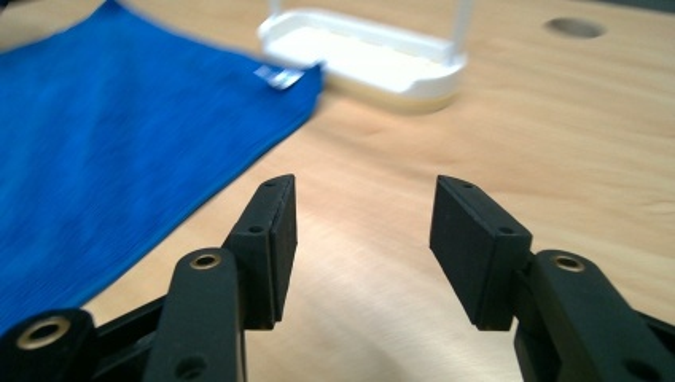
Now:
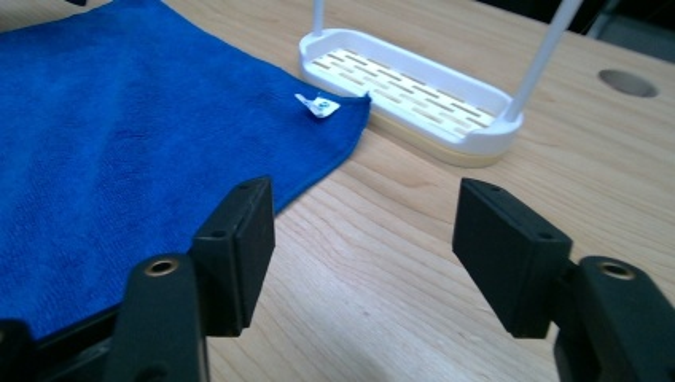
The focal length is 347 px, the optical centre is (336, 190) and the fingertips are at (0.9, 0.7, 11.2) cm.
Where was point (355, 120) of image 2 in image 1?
[313, 86]
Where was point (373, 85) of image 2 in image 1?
[331, 53]
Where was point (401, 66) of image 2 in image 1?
[360, 33]
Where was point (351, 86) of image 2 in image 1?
[309, 58]
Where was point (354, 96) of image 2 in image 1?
[310, 65]
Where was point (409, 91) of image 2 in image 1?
[365, 54]
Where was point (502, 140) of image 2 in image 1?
[446, 83]
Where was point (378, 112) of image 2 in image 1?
[333, 75]
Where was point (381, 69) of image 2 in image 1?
[341, 38]
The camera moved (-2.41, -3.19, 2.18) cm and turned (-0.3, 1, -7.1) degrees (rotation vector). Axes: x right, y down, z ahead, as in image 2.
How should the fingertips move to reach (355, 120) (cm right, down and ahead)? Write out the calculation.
Same point in image 1: (313, 86)
Lens distortion: small
Corrected for the turn = (313, 86) rotated by (0.3, -1, 7.1) degrees = (320, 81)
Disparity in y = 81 - 120 = -39 px
Pixels from centre = 81 - 190 = -109 px
Depth = (focal length * move down - pixels from centre * move ahead) / disparity = (347 * (-3.19) - (-109) * 2.18) / (-39) = (-1106.93 - (-237.62)) / (-39) = -869.31 / (-39) = 22.3 cm
Right of the camera = (x - centre x) * depth / focal length = (355 - 336) * 22.3 / 347 = 1.2 cm
Down from the camera = (y - centre y) * depth / focal length = (120 - 190) * 22.3 / 347 = -4.5 cm
Offset = (right, down, depth) - fingertips = (1.2, -4.5, 22.3) - (0.9, 0.7, 11.2) = (0.3, -5.2, 11.1) cm
Between the fingers? no
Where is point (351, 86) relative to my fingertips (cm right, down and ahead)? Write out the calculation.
Same point in image 1: (309, 58)
Lens distortion: small
Corrected for the turn = (309, 58) rotated by (0.3, -1, 7.1) degrees = (320, 53)
Disparity in y = 53 - 86 = -33 px
Pixels from centre = 53 - 190 = -137 px
Depth = (focal length * move down - pixels from centre * move ahead) / disparity = (347 * (-3.19) - (-137) * 2.18) / (-33) = (-1106.93 - (-298.66)) / (-33) = -808.27 / (-33) = 24.5 cm
Right of the camera = (x - centre x) * depth / focal length = (351 - 336) * 24.5 / 347 = 1.1 cm
Down from the camera = (y - centre y) * depth / focal length = (86 - 190) * 24.5 / 347 = -7.3 cm
Offset = (right, down, depth) - fingertips = (1.1, -7.3, 24.5) - (0.9, 0.7, 11.2) = (0.2, -8.0, 13.3) cm
Between the fingers? no
